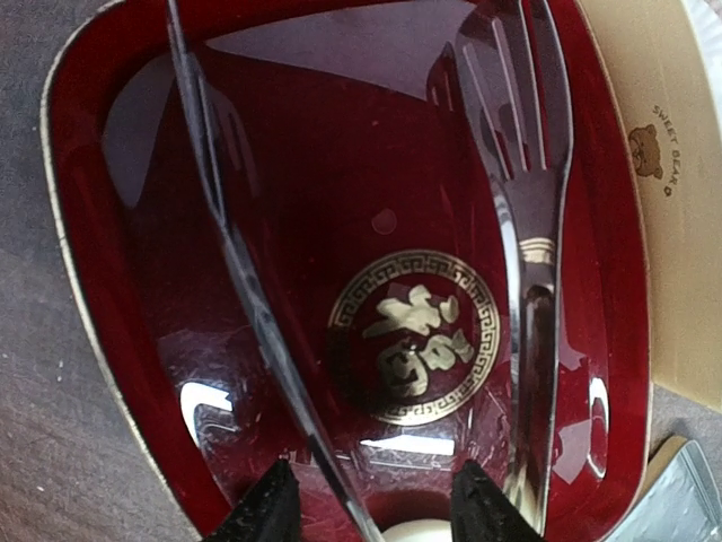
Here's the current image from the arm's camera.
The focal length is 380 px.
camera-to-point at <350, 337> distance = 0.110 m
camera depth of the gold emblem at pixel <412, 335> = 0.113 m
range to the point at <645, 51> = 0.088 m
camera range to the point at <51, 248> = 0.092 m
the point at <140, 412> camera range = 0.087 m
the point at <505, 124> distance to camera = 0.110 m
